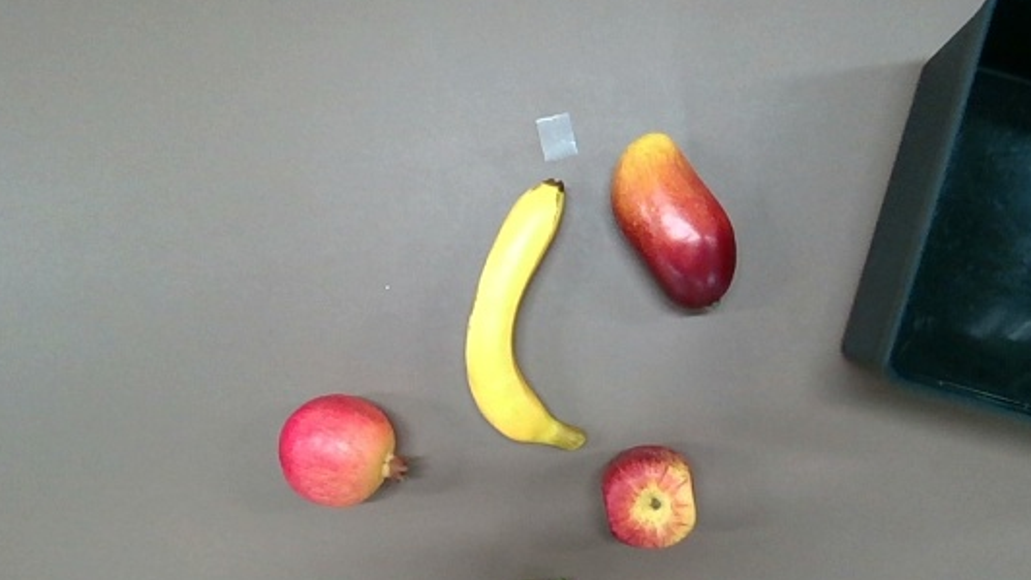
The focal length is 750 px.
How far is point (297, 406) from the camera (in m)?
0.56
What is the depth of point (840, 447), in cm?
55.5
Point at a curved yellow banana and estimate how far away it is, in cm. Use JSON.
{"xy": [506, 402], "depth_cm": 52.8}
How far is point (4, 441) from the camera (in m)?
0.57
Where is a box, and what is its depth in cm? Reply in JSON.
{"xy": [1010, 291], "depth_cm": 53.8}
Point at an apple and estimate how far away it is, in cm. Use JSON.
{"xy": [650, 495], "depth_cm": 50.0}
